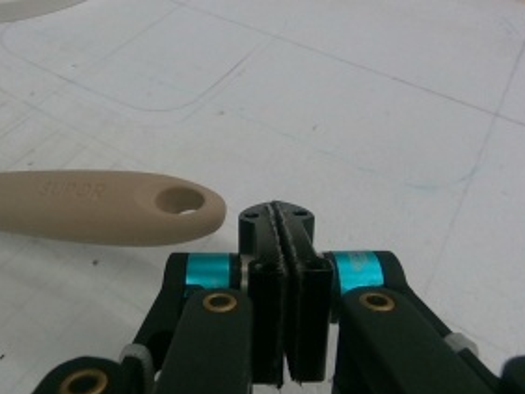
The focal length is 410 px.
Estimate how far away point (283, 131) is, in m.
0.196
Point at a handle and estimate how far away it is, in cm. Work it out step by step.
Position in the image: (86, 207)
Opposite edges: (30, 171), (30, 235)
Apparent size = 235 − 171 = 64 px
Actual size ≈ 2.3 cm
Depth = focal length × actual size ÷ apparent size = 410 × 2.3 ÷ 64 = 14.7 cm
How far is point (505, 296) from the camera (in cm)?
14.7
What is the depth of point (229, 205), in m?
0.170
